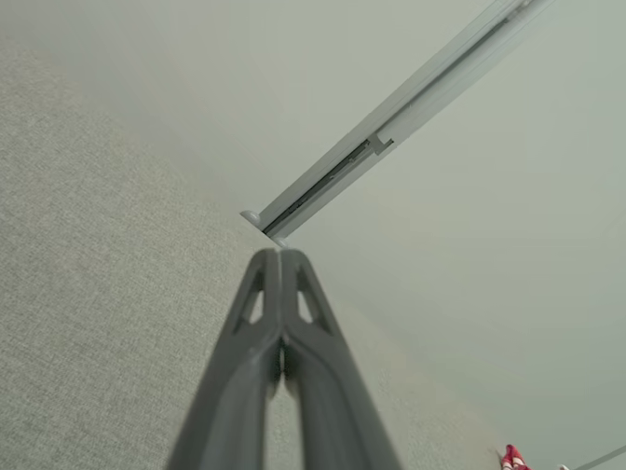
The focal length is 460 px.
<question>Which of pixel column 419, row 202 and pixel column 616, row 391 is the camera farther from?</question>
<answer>Pixel column 616, row 391.</answer>
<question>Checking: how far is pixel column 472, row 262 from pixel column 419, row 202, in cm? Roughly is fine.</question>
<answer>Approximately 18 centimeters.</answer>
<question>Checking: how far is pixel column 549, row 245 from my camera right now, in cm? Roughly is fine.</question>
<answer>Approximately 89 centimeters.</answer>
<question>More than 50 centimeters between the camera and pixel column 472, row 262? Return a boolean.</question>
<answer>True</answer>
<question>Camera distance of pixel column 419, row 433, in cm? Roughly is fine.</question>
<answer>Approximately 44 centimeters.</answer>
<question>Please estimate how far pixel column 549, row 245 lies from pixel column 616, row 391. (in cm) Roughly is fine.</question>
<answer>Approximately 49 centimeters.</answer>
